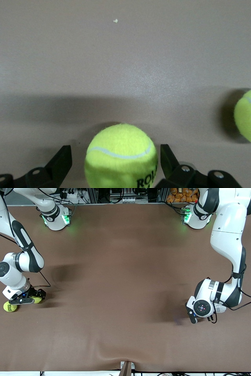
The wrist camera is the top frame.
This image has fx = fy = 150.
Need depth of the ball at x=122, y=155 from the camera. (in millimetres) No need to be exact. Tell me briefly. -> Roughly 115 millimeters from the viewpoint.
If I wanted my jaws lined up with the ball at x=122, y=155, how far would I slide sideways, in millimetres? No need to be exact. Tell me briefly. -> Something like 7 millimeters to the right.
